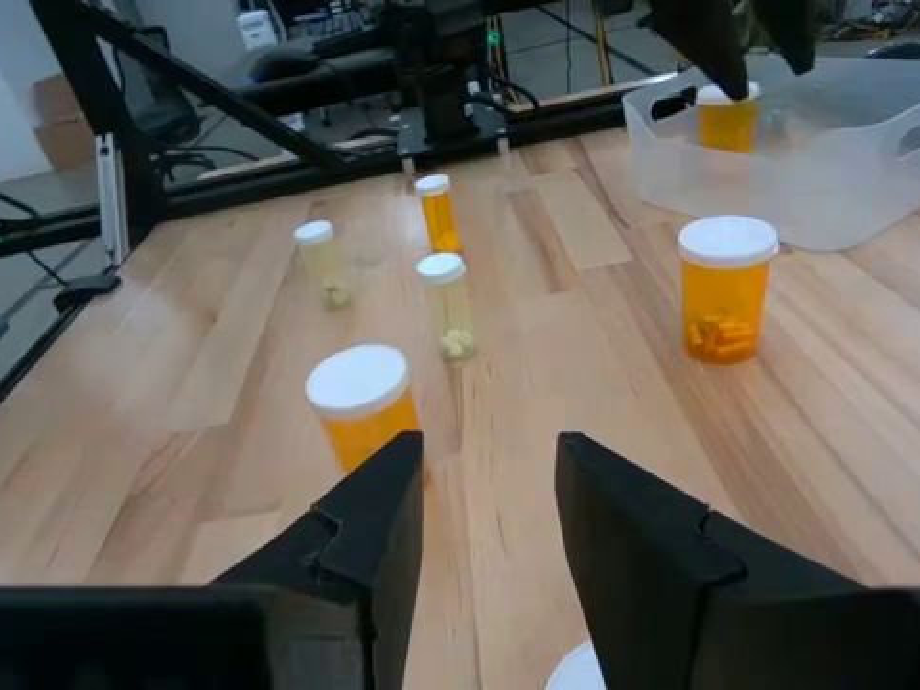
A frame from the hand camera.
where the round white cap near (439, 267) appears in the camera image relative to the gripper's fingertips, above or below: above
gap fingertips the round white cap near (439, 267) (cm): 24.7
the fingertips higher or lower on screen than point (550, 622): higher
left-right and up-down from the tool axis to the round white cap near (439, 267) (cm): 1.2 to the left, then 2.5 down
